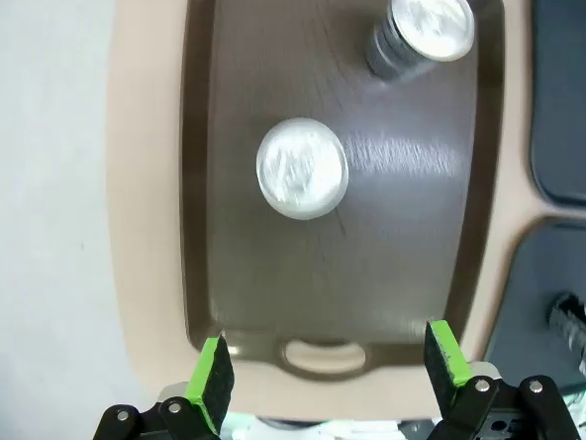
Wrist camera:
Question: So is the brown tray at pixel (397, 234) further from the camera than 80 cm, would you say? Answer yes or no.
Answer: no

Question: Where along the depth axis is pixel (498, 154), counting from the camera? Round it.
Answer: 29 cm

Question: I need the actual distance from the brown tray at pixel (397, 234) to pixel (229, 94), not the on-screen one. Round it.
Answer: 20 cm

